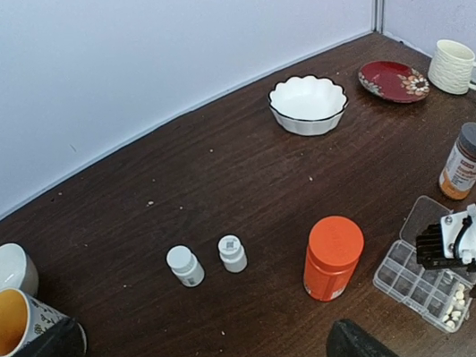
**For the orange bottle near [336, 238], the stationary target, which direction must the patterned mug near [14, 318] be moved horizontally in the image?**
right

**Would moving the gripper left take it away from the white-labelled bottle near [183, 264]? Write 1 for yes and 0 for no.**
0

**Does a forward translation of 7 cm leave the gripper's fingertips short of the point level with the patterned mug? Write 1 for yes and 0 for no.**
1

